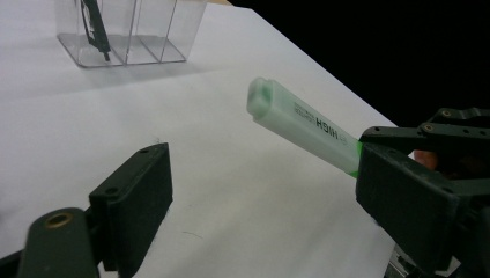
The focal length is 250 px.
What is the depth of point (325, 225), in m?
0.232
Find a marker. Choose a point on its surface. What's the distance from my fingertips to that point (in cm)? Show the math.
Where the fingertips would meet: pixel (266, 155), depth ≈ 11.4 cm
Marker: pixel (281, 112), depth ≈ 12.7 cm
Ahead = object depth − fingertip depth = 12.7 − 11.4 = 1.3 cm
Right of the fingertips ≈ 0.9 cm
Down from the fingertips ≈ -2.1 cm
Distance = √(ahead² + right² + down²) = √(1.3² + 0.9² + (-2.1)²) = 2.6 cm
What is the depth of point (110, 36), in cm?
22.8
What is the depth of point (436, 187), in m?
0.066
